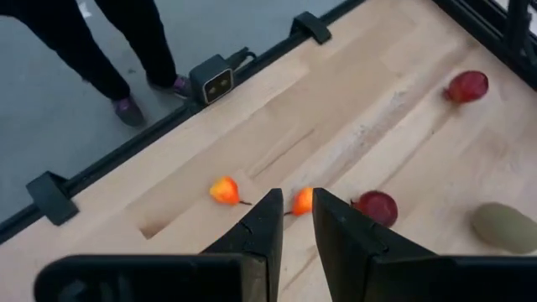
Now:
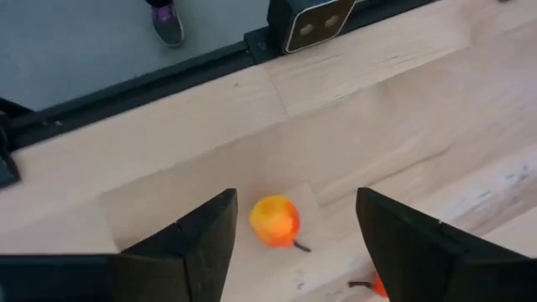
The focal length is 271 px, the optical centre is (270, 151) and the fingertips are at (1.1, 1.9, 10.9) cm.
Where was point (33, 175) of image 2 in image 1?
[85, 207]
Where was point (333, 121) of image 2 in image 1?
[245, 131]
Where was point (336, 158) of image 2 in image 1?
[253, 150]
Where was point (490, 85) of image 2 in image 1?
[328, 89]
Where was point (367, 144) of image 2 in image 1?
[268, 138]
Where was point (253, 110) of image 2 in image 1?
[199, 138]
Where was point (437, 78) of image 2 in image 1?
[297, 93]
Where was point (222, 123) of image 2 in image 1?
[184, 150]
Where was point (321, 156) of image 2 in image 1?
[244, 152]
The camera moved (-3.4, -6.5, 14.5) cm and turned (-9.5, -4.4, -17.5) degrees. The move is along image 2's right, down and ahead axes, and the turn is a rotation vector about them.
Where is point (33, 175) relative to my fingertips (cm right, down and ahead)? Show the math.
In image 1: (85, 207)
Lens distortion: small
Corrected for the turn = (85, 207) rotated by (9.5, 4.4, 17.5) degrees = (113, 109)
Parallax in x = 113 − 33 = 80 px
Pixels from centre = 113 − 270 = -157 px
Depth = (focal length × move right − pixels from centre × move ahead) / parallax = (271 × (-3.4) − (-157) × 14.5) / 80 = (-921.4 − (-2276.5)) / 80 = 1355.1 / 80 = 16.9 cm
Right of the camera ≈ -15.0 cm
Down from the camera ≈ 1.5 cm
Offset = (right, down, depth) − fingertips = (-15.0, 1.5, 16.9) − (1.1, 1.9, 10.9) = (-16.1, -0.4, 6.0) cm
Between the fingers? no
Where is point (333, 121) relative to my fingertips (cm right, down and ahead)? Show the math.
In image 1: (245, 131)
Lens distortion: small
Corrected for the turn = (245, 131) rotated by (9.5, 4.4, 17.5) degrees = (279, 82)
Parallax in x = 279 − 333 = -54 px
Pixels from centre = 279 − 270 = 9 px
Depth = (focal length × move right − pixels from centre × move ahead) / parallax = (271 × (-3.4) − 9 × 14.5) / (-54) = (-921.4 − 130.5) / (-54) = -1051.9 / (-54) = 19.5 cm
Right of the camera = (x − centre x) × depth / focal length = (333 − 270) × 19.5 / 271 = 4.5 cm
Down from the camera = (y − centre y) × depth / focal length = (121 − 151) × 19.5 / 271 = -2.2 cm
Offset = (right, down, depth) − fingertips = (4.5, -2.2, 19.5) − (1.1, 1.9, 10.9) = (3.4, -4.1, 8.6) cm
Between the fingers? no
